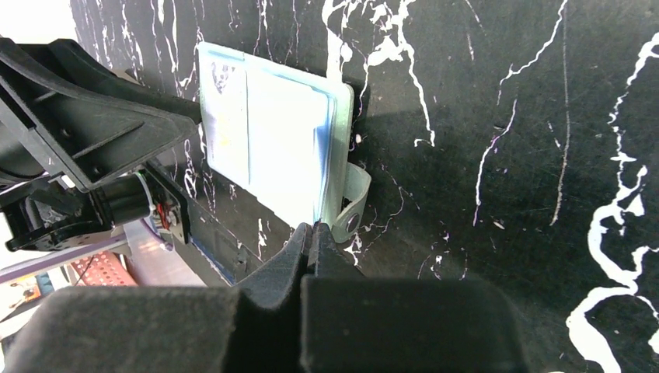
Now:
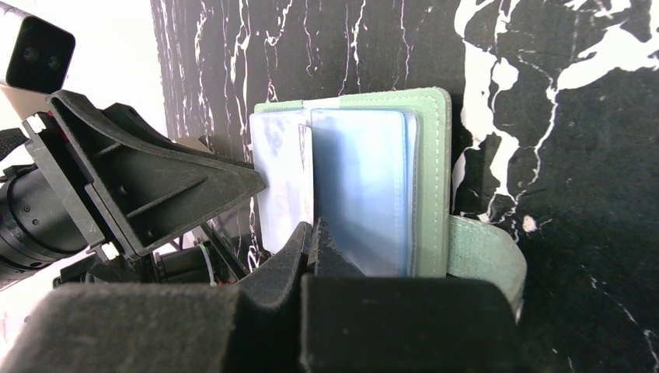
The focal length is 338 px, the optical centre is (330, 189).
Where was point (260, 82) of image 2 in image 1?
[189, 28]
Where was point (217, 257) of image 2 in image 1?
[154, 183]
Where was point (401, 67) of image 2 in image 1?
[294, 37]
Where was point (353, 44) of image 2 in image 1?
[263, 14]
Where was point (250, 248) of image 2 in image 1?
[186, 171]
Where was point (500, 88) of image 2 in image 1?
[344, 60]
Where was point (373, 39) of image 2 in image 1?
[276, 13]
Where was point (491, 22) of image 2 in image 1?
[340, 20]
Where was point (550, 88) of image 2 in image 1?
[365, 64]
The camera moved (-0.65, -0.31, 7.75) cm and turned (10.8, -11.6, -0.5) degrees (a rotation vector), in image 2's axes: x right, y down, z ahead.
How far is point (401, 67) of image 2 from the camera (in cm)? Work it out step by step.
Match in image 1: (294, 37)
Lens distortion: small
Without the rotation = (294, 37) rotated by (-10.8, 11.6, 0.5) degrees = (364, 109)
Disparity in y = 109 - 67 = 42 px
Pixels from centre = 109 - 189 = -80 px
Depth = (focal length * move down - pixels from centre * move ahead) / disparity = (338 * (-0.31) - (-80) * 7.75) / 42 = (-104.78 - (-620)) / 42 = 515.22 / 42 = 12.3 cm
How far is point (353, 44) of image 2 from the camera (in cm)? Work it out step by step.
Match in image 1: (263, 14)
Lens distortion: small
Without the rotation = (263, 14) rotated by (-10.8, 11.6, 0.5) degrees = (336, 91)
Disparity in y = 91 - 44 = 47 px
Pixels from centre = 91 - 189 = -98 px
Depth = (focal length * move down - pixels from centre * move ahead) / disparity = (338 * (-0.31) - (-98) * 7.75) / 47 = (-104.78 - (-759.5)) / 47 = 654.72 / 47 = 13.9 cm
